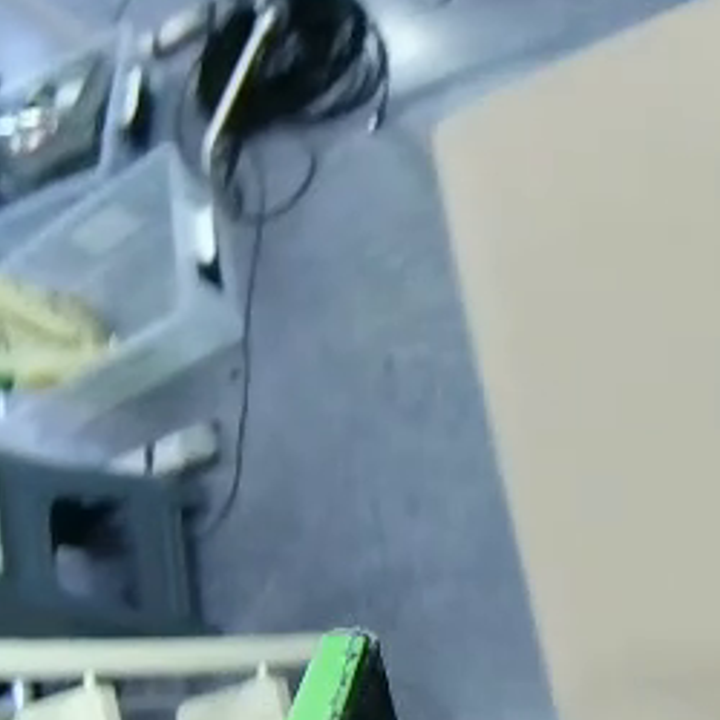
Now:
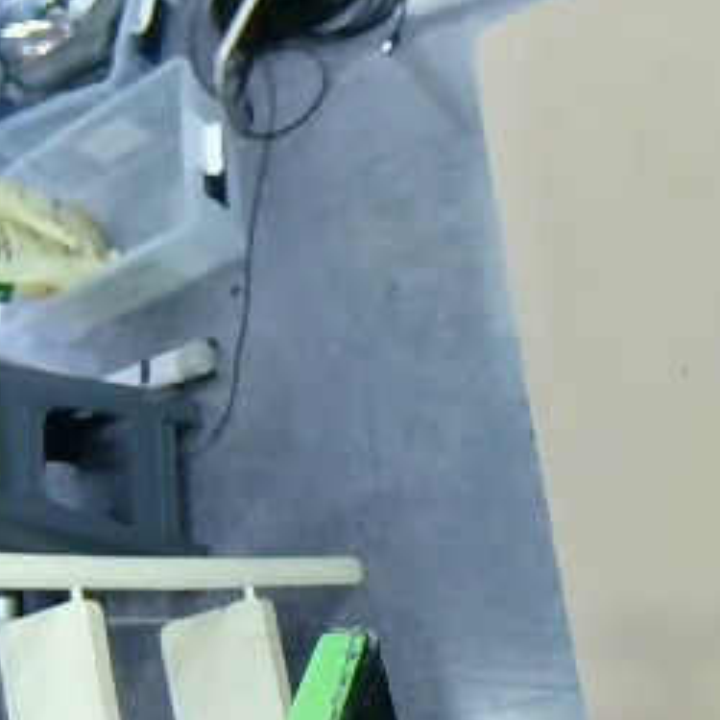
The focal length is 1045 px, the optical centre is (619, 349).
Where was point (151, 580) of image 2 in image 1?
[165, 662]
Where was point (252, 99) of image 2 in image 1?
[241, 184]
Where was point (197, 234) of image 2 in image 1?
[193, 320]
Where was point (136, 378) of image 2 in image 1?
[141, 464]
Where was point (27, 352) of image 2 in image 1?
[31, 443]
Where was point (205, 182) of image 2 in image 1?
[199, 268]
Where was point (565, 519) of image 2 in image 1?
[558, 606]
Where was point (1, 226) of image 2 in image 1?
out of view
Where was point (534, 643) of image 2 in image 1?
[549, 714]
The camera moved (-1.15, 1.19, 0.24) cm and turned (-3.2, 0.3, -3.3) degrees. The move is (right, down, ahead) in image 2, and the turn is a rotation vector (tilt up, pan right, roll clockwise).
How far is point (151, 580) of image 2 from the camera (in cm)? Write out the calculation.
Match in image 1: (165, 662)
Lens distortion: too large to triangulate
Depth by eye ≈ 125.4 cm
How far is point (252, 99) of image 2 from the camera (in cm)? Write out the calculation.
Match in image 1: (241, 184)
Lens distortion: too large to triangulate
Depth by eye ≈ 185.4 cm
